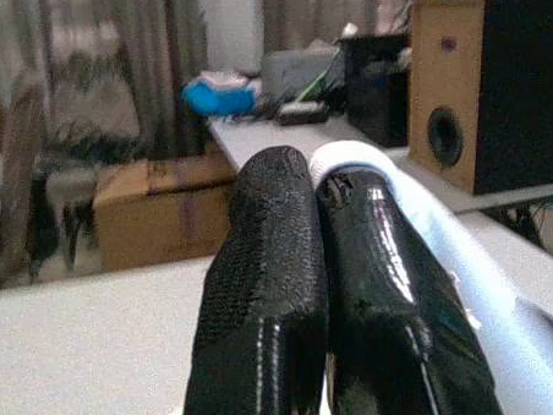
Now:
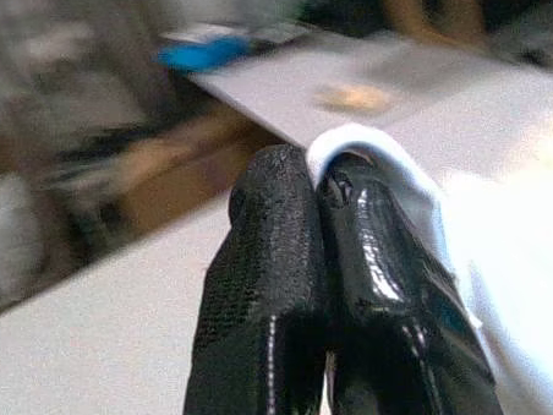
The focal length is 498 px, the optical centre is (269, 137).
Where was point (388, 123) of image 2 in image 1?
hidden
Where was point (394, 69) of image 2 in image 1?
hidden
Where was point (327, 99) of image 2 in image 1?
hidden
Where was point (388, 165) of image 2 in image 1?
on the gripper
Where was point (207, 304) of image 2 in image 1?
on the gripper
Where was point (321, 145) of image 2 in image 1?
on the gripper
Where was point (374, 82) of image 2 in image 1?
hidden
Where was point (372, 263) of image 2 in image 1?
on the gripper
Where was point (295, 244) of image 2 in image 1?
on the gripper
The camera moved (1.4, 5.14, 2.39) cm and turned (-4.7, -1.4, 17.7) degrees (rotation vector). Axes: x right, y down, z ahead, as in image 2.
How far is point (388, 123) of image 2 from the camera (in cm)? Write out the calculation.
Match in image 1: hidden, so can't triangulate
Depth ≈ 71.1 cm
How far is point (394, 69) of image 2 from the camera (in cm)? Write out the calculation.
Match in image 1: hidden, so can't triangulate
Depth ≈ 87.8 cm
